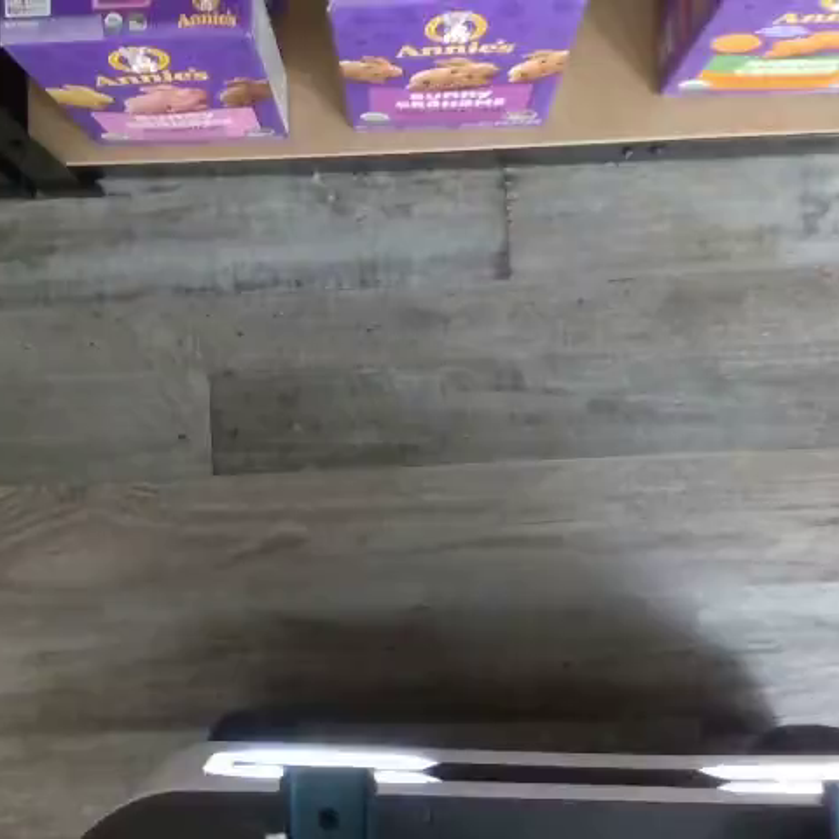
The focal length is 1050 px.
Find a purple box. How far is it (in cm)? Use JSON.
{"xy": [422, 62], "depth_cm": 63.4}
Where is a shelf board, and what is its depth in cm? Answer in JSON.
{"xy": [609, 104], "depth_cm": 75.4}
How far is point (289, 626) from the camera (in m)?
0.818
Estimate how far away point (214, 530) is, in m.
0.827
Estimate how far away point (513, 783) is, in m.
0.494
